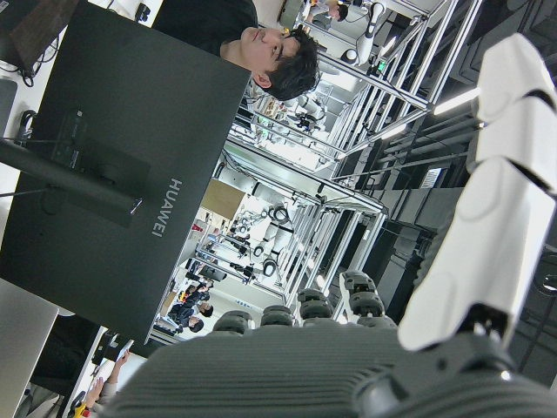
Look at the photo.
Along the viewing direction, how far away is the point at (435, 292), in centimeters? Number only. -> 9.3
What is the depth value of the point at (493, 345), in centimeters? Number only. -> 8.0
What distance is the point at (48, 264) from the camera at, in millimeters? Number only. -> 739
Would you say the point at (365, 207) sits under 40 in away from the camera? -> no
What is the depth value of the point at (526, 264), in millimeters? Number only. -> 88
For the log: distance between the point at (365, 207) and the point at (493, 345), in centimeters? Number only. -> 231.4
